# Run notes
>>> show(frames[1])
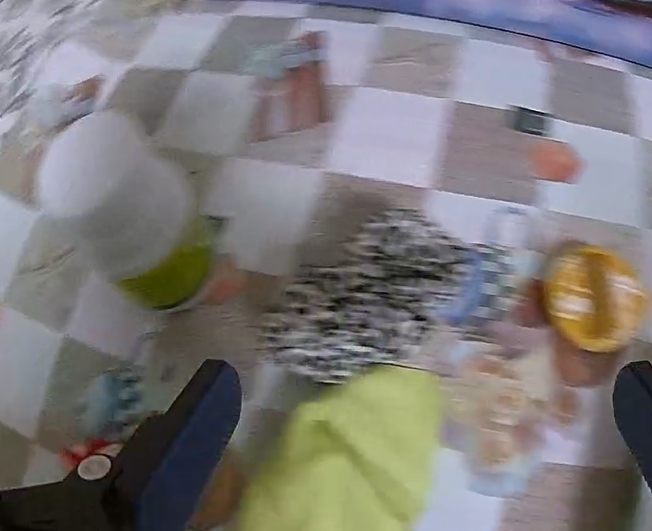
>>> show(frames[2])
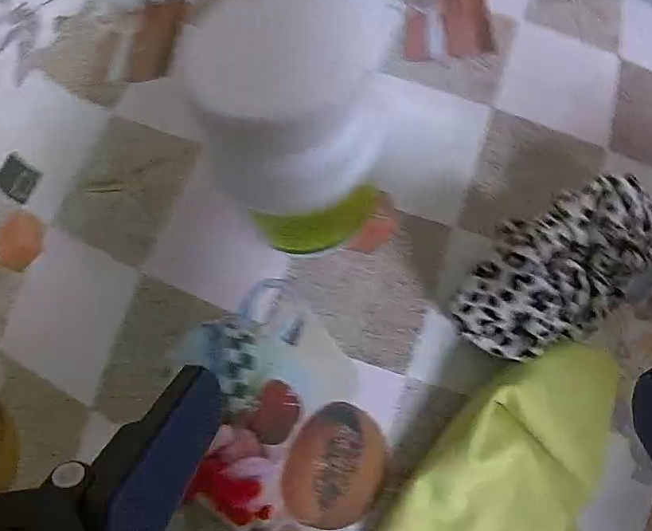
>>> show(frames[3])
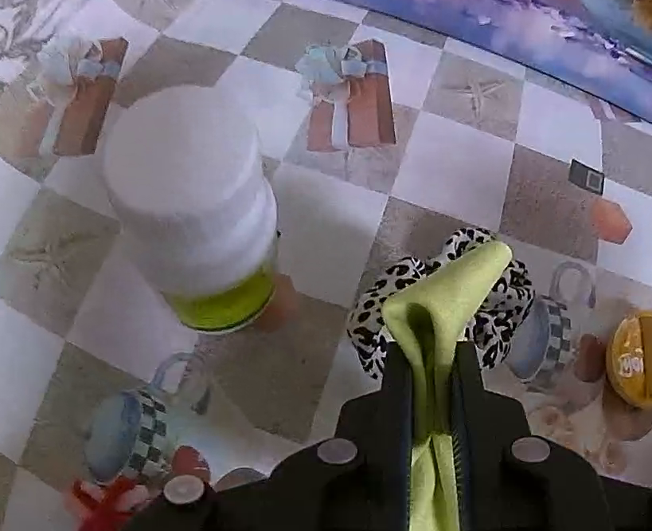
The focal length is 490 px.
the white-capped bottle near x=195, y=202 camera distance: 13.3 cm
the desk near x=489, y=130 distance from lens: 28.3 cm
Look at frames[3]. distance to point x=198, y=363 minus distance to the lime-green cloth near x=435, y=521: 10.1 cm
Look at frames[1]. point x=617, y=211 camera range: 24.0 cm
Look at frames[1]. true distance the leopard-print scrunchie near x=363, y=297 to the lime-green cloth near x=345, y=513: 9.8 cm
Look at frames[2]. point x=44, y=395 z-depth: 20.0 cm
